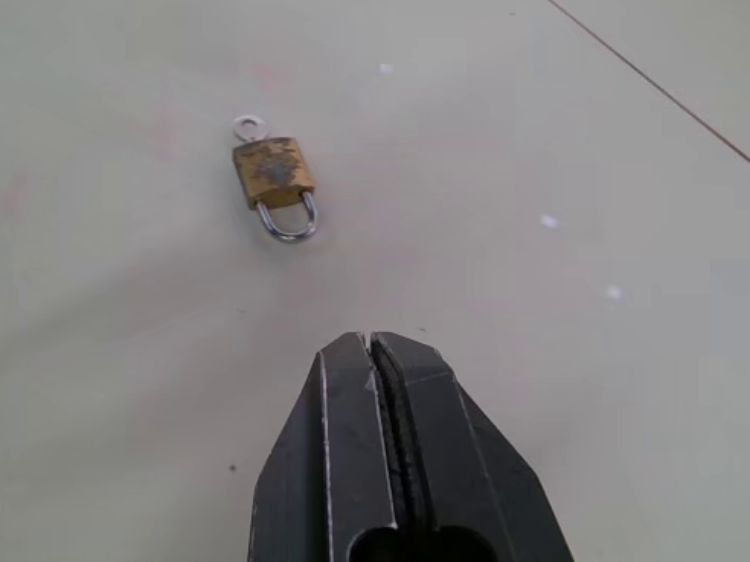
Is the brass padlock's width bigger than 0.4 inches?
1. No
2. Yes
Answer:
2.
